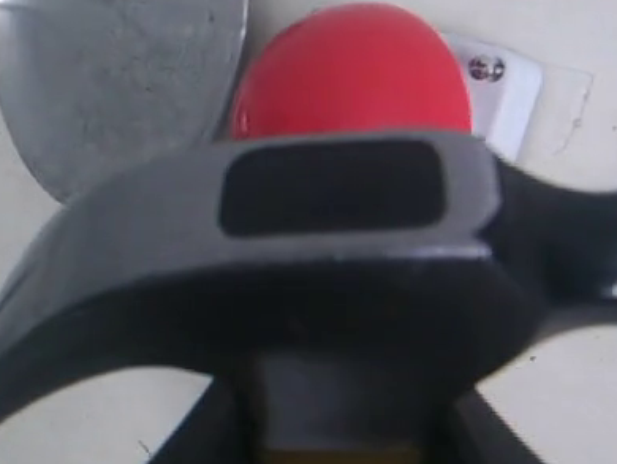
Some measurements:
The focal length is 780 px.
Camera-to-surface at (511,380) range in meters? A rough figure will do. 0.27 m
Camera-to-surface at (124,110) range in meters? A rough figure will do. 0.40 m
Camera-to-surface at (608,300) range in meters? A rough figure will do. 0.07 m
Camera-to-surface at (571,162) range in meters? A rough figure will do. 0.25 m
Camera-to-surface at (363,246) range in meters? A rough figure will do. 0.07 m
